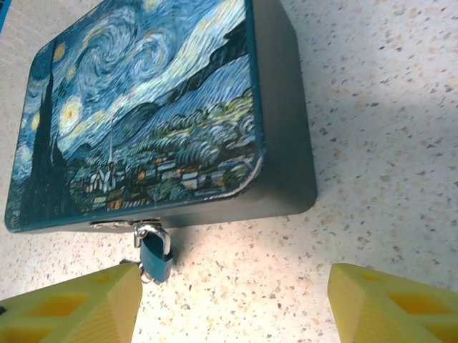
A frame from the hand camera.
Q1. For the part of the tin near [143, 107] to be kept by the crop, which half of the frame should be trimmed off, right or left?
(A) left
(B) right
A1. B

Q2. If this picture were projected onto a translucent screen, which side would the tin near [143, 107] be on for someone watching from behind it: right or left?
(A) left
(B) right
A2. B

Q3. In the camera image, does the small bluish padlock near [155, 257] fail to be on the gripper's left?
(A) no
(B) yes
A3. A

